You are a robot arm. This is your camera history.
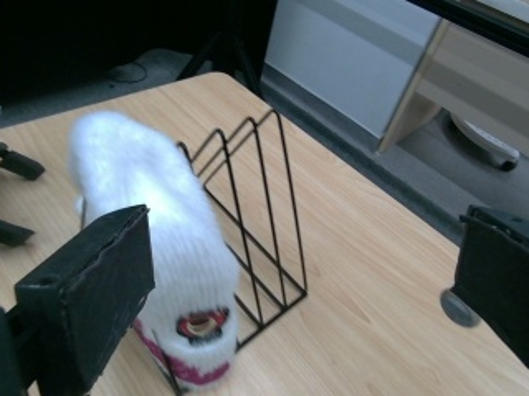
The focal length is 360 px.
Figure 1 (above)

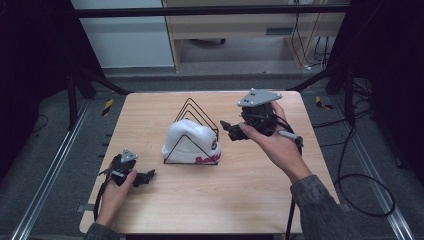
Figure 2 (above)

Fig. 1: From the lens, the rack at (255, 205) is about 0.5 m away.
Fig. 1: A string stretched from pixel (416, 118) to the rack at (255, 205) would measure 1.4 m.
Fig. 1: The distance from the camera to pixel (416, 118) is 1.6 m.
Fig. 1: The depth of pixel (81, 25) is 1.4 m.
